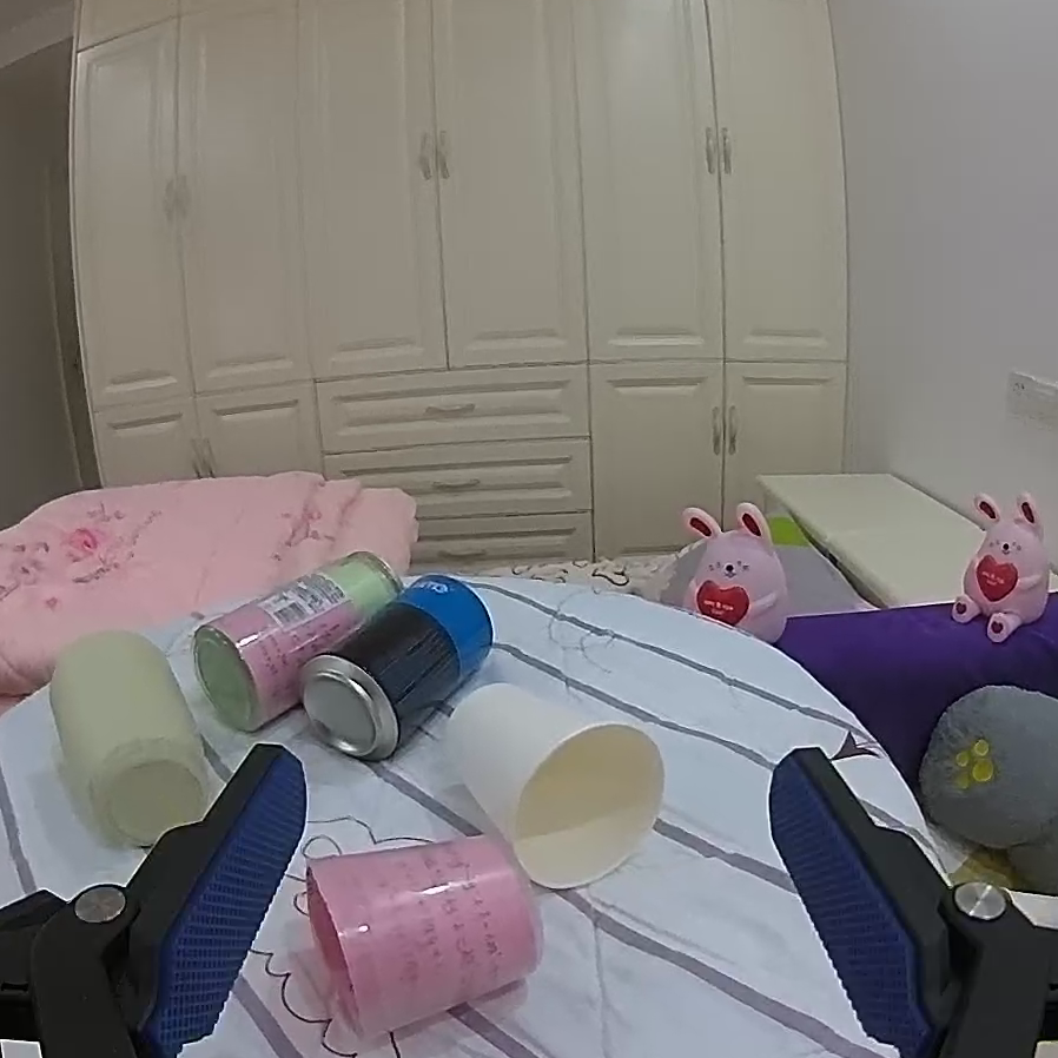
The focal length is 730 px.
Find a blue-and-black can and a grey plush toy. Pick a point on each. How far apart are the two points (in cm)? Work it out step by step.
Blue-and-black can: at (412, 656), depth ≈ 37.7 cm
Grey plush toy: at (1020, 773), depth ≈ 59.9 cm
Offset across the image ≈ 58.1 cm
Depth offset = 59.9 - 37.7 = 22.2 cm
Distance = sqrt(offset across the image^2 + depth offset^2) = sqrt(58.1^2 + 22.2^2) = 62.2 cm
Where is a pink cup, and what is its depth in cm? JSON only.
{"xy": [418, 933], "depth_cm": 20.4}
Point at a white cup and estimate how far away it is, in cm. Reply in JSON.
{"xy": [569, 784], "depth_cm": 27.3}
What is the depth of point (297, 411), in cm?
203.9
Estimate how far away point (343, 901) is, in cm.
20.5
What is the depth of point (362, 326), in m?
1.96
